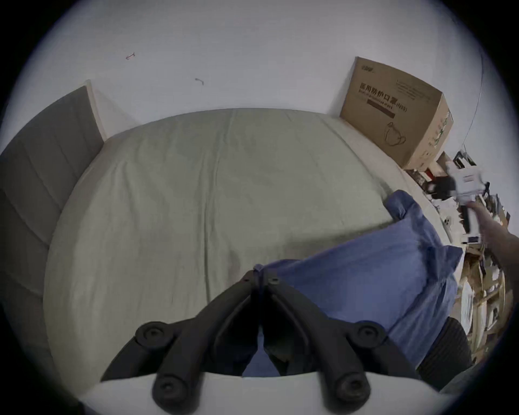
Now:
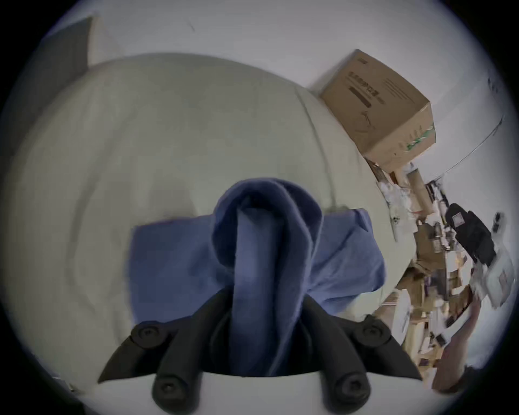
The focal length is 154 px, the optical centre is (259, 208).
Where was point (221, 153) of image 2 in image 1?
[322, 239]
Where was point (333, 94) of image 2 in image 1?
[353, 112]
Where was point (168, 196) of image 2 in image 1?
hidden
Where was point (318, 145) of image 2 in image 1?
[376, 185]
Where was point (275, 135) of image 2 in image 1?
[347, 195]
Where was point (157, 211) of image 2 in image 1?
hidden
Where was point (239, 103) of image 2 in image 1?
[301, 167]
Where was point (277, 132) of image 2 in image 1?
[346, 190]
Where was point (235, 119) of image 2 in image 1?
[311, 192]
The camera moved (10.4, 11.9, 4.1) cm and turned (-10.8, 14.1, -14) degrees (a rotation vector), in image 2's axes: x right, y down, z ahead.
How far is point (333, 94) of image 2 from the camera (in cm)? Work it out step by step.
Same point in image 1: (353, 112)
Lens distortion: too large to triangulate
Depth ≈ 75.9 cm
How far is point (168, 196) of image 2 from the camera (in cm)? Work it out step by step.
Same point in image 1: hidden, so can't triangulate
Depth ≈ 18.1 cm
